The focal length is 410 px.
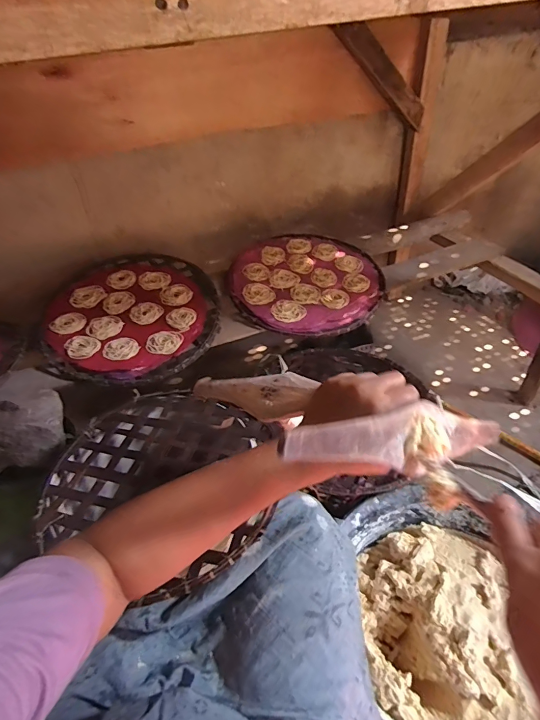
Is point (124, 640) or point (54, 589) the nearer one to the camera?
point (54, 589)

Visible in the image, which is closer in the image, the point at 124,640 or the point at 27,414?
the point at 124,640

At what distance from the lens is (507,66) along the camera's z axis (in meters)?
1.276

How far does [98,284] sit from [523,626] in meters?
1.011

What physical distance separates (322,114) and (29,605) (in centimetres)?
124.4

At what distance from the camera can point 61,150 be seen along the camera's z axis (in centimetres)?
107.9

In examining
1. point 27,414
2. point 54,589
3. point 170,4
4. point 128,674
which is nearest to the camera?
point 54,589

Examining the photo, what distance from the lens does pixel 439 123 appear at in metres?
1.336

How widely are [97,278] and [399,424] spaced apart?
0.896 metres

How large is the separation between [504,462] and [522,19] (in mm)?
1237

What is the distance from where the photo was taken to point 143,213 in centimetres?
116.4

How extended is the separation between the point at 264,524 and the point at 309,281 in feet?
2.164

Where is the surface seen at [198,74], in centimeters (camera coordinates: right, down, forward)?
(-16.2, -65.4, 93.3)

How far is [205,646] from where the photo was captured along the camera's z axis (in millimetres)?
540

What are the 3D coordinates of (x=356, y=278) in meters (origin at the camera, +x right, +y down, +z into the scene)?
(0.218, -0.205, 1.023)

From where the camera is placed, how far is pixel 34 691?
24.4 centimetres

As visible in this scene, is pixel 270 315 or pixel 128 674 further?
pixel 270 315

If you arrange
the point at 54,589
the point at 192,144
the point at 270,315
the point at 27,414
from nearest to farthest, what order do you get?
the point at 54,589, the point at 27,414, the point at 270,315, the point at 192,144

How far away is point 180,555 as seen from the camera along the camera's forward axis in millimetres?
363

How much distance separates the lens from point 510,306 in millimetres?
1464

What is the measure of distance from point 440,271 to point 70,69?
957mm

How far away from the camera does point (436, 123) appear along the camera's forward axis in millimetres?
1331

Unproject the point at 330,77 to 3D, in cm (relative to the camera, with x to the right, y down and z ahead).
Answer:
(15.6, -72.7, 104.9)
